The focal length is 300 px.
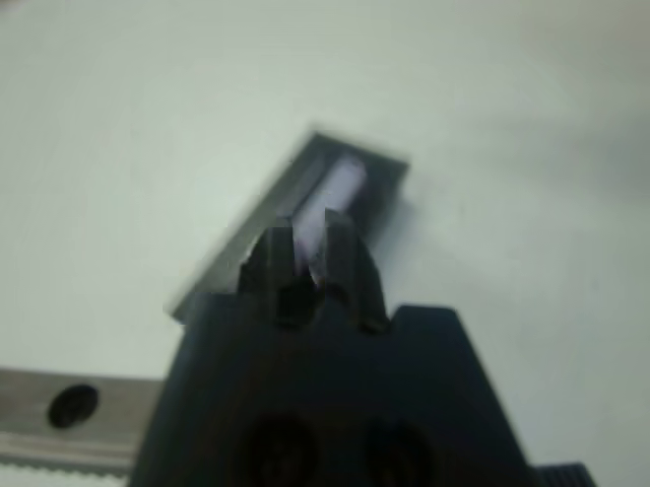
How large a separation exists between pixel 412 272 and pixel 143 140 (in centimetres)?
19.9

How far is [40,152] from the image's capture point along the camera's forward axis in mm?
224

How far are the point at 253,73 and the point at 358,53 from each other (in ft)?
0.26

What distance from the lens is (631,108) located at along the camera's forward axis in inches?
6.39

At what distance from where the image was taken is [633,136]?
0.511 feet

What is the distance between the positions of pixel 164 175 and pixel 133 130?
5.3cm

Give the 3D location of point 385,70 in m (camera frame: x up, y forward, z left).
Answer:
(0.120, 0.205, -0.054)

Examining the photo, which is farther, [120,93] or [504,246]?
[120,93]

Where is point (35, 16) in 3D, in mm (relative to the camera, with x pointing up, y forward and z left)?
(259, 321, 308)

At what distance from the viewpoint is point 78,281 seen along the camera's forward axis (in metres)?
0.17

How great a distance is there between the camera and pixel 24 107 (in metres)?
0.25

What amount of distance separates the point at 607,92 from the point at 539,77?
3.8 cm

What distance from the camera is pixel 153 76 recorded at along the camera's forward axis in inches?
9.36

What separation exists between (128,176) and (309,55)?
0.510 ft

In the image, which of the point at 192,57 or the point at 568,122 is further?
the point at 192,57

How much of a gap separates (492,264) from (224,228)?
141 mm

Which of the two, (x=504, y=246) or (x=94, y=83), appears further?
(x=94, y=83)

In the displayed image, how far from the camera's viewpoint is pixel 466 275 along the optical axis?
5.73 inches

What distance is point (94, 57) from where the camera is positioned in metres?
0.26

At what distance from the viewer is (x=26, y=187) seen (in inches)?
8.33

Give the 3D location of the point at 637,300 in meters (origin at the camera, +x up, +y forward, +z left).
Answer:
(-0.024, 0.126, -0.144)
